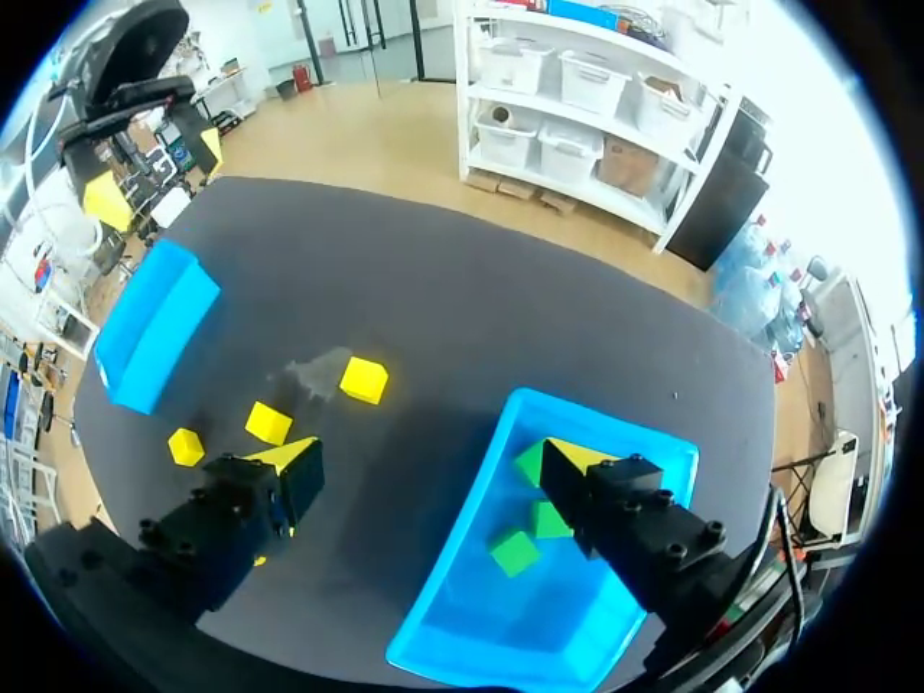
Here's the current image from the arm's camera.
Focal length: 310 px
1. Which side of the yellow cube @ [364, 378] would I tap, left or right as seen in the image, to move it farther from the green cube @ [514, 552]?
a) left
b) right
b
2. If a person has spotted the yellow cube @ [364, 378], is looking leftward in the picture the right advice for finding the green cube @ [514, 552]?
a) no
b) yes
a
